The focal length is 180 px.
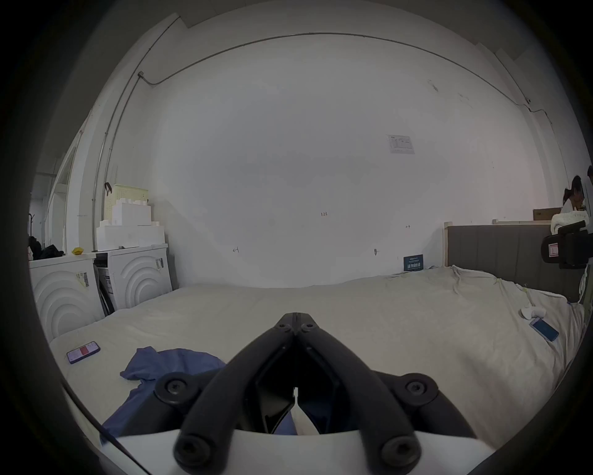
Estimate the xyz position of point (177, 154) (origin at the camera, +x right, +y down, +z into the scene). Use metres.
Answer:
(-1.105, -0.772, 1.253)

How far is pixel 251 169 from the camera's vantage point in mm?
1194

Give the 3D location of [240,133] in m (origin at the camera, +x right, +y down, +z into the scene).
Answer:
(-0.451, -0.835, 1.190)

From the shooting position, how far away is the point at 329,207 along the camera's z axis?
45.49 inches

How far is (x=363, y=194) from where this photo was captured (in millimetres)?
1130

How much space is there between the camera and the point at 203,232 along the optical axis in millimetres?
1249

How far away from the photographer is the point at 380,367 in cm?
32.8

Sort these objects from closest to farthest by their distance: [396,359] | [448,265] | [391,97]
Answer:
[396,359], [448,265], [391,97]

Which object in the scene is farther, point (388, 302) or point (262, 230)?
point (262, 230)

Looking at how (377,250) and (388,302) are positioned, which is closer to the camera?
(388,302)

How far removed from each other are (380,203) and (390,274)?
511 mm

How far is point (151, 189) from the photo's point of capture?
1297mm

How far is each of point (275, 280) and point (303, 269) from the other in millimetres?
214

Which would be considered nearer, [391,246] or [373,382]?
[373,382]

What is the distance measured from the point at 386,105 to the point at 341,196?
0.95 m

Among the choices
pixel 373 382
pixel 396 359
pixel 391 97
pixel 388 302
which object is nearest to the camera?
pixel 373 382

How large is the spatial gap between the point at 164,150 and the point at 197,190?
705 mm

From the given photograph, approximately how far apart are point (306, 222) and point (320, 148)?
54.0 cm

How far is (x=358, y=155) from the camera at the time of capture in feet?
3.68

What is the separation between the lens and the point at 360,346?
1.408ft

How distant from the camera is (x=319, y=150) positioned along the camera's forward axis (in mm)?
1144

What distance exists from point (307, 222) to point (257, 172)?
514 mm

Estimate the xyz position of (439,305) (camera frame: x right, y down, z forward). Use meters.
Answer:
(0.578, 0.276, 0.522)
